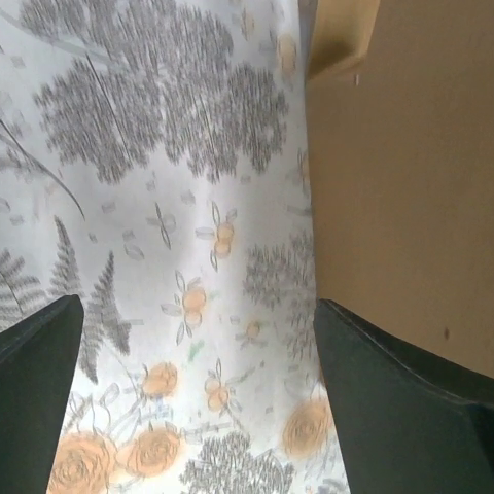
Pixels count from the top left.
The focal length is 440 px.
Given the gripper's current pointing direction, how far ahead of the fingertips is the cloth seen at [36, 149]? 6.0 centimeters
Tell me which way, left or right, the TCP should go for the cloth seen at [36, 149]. left
